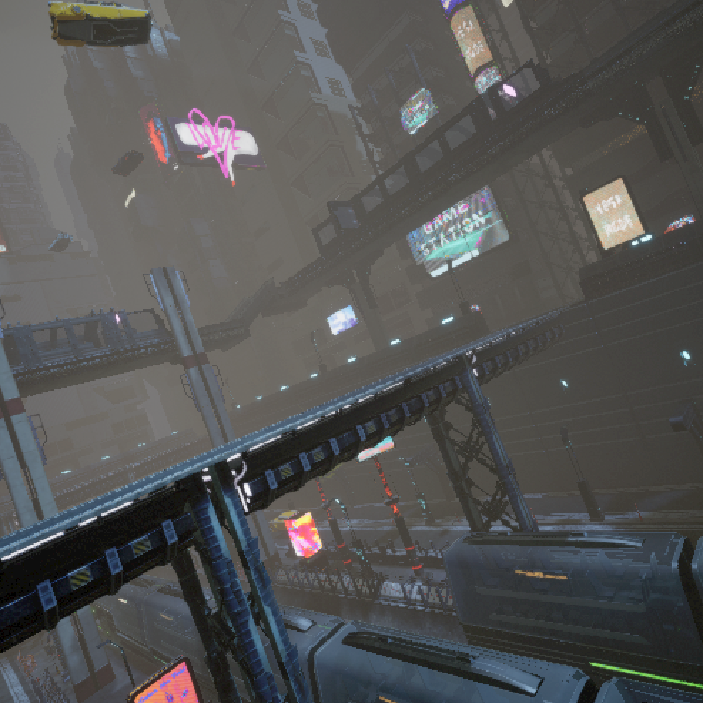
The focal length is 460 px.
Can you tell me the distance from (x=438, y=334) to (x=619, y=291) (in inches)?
509

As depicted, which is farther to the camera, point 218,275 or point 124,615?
point 218,275

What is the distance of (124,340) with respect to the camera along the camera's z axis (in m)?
35.2

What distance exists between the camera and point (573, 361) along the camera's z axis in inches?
1217

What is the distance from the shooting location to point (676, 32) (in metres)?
25.4

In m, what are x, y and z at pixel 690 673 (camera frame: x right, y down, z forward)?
(9.40, 9.02, 13.42)

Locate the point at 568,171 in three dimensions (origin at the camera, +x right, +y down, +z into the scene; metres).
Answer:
(34.88, -29.18, 78.61)

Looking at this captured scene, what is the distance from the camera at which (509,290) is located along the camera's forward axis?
43.6 meters

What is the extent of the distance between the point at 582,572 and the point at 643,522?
11.8 metres

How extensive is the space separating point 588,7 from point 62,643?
56939 mm

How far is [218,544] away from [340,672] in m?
7.46

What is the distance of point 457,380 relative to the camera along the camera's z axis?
20511mm

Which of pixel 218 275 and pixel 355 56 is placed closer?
pixel 355 56

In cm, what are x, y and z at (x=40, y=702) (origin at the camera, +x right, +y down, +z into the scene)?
(-1984, 2238, 2690)

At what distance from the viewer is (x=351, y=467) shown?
47.0m

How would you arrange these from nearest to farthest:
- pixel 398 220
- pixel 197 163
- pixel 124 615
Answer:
pixel 124 615
pixel 398 220
pixel 197 163

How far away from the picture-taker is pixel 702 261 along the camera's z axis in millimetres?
26166

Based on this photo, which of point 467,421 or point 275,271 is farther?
point 275,271

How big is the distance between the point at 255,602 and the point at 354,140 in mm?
62372

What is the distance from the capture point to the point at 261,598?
1159 centimetres

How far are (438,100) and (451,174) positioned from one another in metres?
16.2

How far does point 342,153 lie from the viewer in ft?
201

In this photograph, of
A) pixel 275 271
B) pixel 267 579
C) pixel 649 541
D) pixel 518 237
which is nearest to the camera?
pixel 267 579
